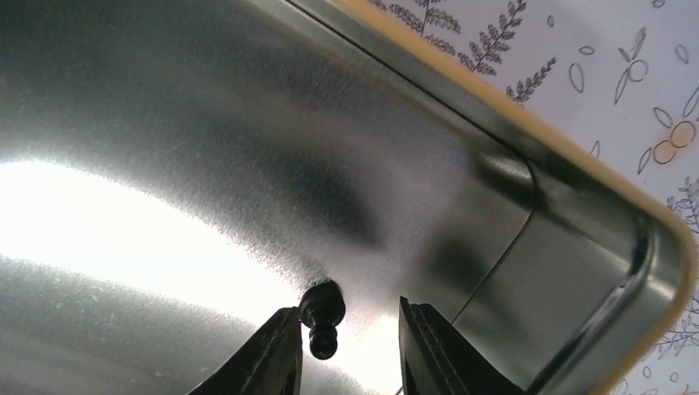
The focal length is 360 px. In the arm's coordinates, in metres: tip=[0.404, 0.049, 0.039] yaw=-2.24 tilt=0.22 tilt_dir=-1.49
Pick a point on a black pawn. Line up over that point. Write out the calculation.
Black pawn: pixel (321, 306)
Spot straight below the gripper: (346, 278)
Gap right in the picture ≈ -0.009 m
Gap up in the picture ≈ -0.006 m
Picture right, in the arm's axes = (cos(yaw), sin(yaw)) = (cos(-2.24), sin(-2.24)) = (-0.620, -0.784)
Picture up, in the arm's axes = (-sin(yaw), cos(yaw)) = (0.784, -0.620)
Move = gap right × picture right + gap up × picture up = -0.009 × (-0.620, -0.784) + (-0.006) × (0.784, -0.620) = (0.001, 0.011) m
Goal = tip + move = (0.404, 0.049) + (0.001, 0.011) = (0.405, 0.060) m
Length of the move = √(0.001² + 0.011²) = 0.011 m
Lined up to begin with (within 0.02 m)? 0.011 < 0.02, so yes
